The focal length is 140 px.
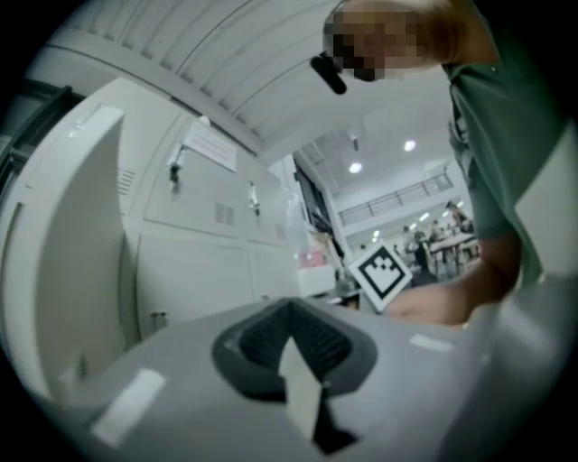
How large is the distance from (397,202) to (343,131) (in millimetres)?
3901

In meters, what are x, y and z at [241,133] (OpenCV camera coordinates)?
(-0.501, -1.012, 1.188)

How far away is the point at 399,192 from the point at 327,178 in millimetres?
3444

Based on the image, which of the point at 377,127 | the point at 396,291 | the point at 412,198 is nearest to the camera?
the point at 396,291

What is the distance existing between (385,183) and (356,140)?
3.008 metres

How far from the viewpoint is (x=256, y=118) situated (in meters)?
1.219

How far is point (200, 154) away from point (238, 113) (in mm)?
1276

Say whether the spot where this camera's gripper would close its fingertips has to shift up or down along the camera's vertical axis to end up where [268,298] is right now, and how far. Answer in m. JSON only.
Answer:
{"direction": "down", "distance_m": 0.164}

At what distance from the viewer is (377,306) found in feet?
0.416

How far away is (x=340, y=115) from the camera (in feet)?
3.485

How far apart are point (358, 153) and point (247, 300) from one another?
20.504 ft

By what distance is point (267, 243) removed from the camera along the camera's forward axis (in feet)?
1.671

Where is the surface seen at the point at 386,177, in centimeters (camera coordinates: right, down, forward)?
(460.9, -258.1, 541.5)

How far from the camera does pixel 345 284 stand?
0.182m

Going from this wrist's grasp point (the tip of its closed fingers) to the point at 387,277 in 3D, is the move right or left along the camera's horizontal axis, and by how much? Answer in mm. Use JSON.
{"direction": "right", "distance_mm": 111}

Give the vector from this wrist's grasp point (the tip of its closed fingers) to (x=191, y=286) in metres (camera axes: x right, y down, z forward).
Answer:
(-0.215, 0.063, 0.127)

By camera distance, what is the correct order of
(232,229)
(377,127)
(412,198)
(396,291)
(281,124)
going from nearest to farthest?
(396,291), (232,229), (281,124), (377,127), (412,198)

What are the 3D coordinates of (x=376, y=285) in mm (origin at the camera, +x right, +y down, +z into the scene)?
(101, 64, 138)

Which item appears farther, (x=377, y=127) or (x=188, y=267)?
(x=377, y=127)

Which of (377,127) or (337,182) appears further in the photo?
(337,182)

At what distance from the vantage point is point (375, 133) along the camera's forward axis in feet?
12.917

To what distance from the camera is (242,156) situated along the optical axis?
534 mm

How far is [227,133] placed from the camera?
1141 mm

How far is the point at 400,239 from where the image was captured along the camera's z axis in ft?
17.886

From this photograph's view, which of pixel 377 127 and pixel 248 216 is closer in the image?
pixel 248 216

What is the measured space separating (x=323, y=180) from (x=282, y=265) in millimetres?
5576

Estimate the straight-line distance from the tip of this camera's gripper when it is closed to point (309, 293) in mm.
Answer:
552
